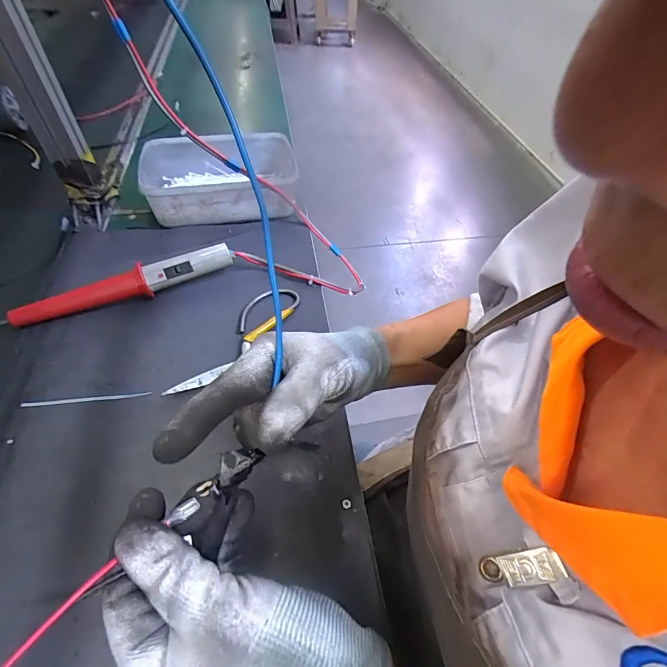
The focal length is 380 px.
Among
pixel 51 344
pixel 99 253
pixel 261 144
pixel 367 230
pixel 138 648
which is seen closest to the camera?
pixel 138 648

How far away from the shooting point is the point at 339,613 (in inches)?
7.63

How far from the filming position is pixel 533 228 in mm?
232

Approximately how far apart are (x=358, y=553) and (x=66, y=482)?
0.260m

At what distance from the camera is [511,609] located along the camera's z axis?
0.154 metres

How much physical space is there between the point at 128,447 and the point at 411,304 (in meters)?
1.274

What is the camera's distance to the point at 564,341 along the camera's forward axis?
17.7 cm

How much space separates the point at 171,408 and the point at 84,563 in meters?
0.137

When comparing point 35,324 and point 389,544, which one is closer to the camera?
point 389,544

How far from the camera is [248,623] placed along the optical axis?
0.163m

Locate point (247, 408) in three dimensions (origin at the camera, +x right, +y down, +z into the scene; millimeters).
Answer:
(-53, 46, 234)

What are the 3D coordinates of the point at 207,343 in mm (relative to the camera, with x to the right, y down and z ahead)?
(-144, 11, 434)

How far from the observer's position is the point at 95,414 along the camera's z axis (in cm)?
37.6

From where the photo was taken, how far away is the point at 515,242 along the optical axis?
23.8 cm

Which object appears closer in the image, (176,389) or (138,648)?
(138,648)

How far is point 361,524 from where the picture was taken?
1.059 ft

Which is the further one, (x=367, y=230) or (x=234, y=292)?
(x=367, y=230)

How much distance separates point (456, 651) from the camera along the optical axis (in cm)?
17.7

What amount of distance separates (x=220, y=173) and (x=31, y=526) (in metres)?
0.548

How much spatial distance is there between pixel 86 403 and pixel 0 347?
5.39 inches

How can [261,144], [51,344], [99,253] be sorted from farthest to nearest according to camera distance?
[261,144] → [99,253] → [51,344]

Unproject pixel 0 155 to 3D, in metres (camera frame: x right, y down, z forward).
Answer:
(-0.661, -0.353, 0.755)

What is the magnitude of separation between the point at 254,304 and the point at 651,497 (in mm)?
405
